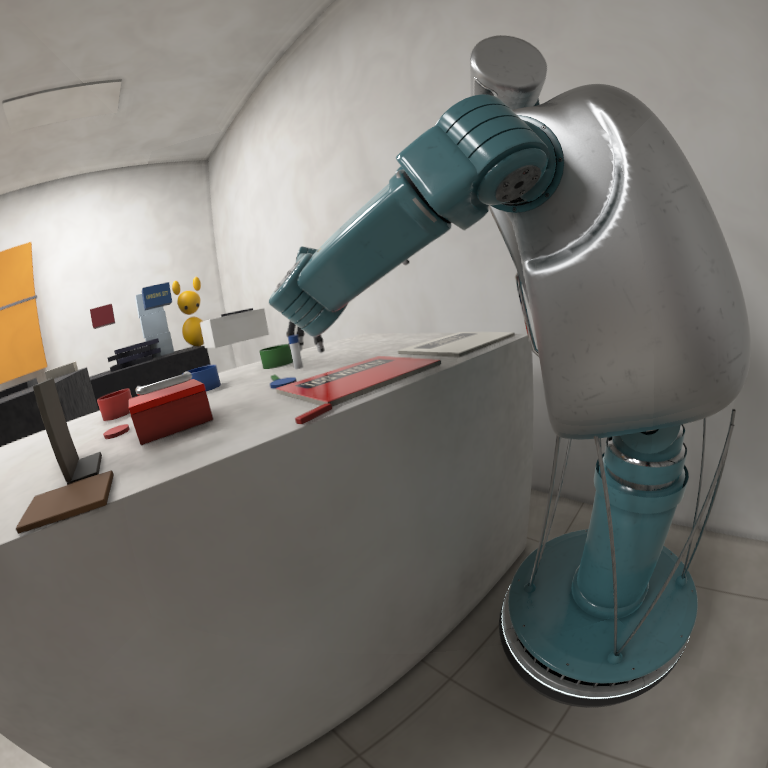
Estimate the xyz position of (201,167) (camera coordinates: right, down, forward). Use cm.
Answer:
(-221.2, -262.4, 318.1)

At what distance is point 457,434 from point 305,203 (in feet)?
6.452

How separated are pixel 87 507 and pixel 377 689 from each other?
2.476ft

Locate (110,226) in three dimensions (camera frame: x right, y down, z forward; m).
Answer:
(-2.963, -1.706, 2.616)

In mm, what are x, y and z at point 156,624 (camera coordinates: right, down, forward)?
(-286, 303, 290)

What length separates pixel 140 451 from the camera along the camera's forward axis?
1.325ft

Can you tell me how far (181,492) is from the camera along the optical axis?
1.059 feet

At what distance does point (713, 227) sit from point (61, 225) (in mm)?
4505

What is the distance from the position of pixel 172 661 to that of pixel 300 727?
0.388 meters

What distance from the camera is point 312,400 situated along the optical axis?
51.6cm

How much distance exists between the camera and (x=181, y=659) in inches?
12.08

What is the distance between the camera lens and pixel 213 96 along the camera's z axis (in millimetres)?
2003

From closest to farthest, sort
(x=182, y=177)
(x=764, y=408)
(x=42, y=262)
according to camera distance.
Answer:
(x=764, y=408) < (x=42, y=262) < (x=182, y=177)

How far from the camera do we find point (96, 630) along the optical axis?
0.233 meters

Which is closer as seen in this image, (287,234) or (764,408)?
(764,408)

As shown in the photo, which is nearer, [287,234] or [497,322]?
[497,322]

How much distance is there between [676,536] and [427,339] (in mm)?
1156

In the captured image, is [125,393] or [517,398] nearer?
[125,393]

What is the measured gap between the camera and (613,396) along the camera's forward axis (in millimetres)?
309

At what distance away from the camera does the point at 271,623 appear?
1.332 ft

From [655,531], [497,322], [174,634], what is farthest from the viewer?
[497,322]

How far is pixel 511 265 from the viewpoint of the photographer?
1.175 metres

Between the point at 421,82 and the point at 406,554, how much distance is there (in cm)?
177.1
